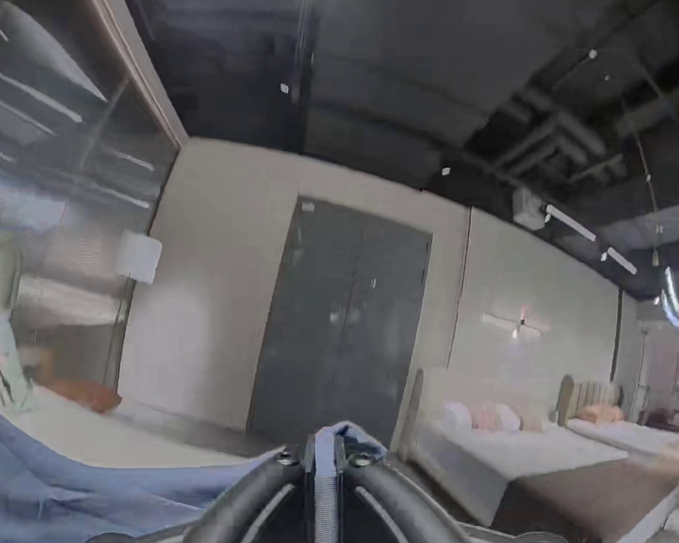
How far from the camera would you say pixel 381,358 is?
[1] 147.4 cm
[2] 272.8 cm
2

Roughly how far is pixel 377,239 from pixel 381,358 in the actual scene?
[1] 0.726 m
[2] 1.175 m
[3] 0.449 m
2

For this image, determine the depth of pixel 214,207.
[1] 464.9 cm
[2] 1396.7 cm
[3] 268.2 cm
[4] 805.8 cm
3

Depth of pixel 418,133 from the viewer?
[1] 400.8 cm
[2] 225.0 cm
2

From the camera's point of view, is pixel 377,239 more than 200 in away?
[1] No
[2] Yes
1

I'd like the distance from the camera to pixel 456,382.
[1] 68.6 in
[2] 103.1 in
2

